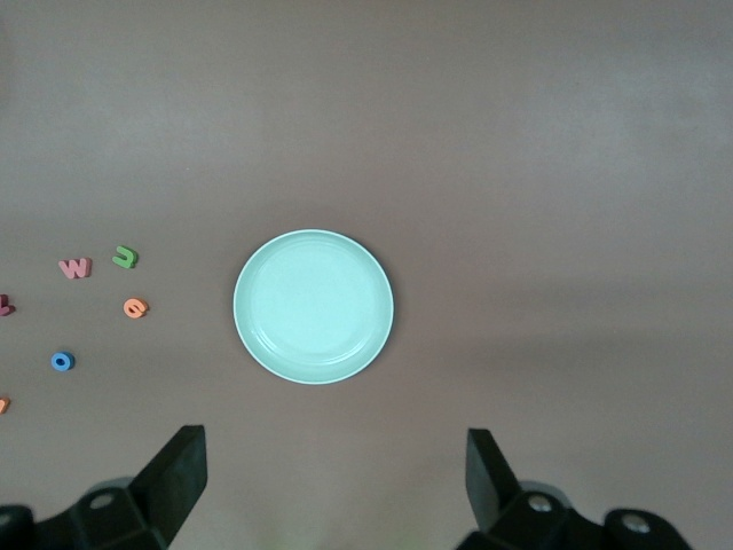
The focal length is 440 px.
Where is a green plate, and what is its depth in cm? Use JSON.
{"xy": [313, 306], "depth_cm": 57.0}
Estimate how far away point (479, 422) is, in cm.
60.4
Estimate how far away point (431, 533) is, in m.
0.639
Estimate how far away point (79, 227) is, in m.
0.556
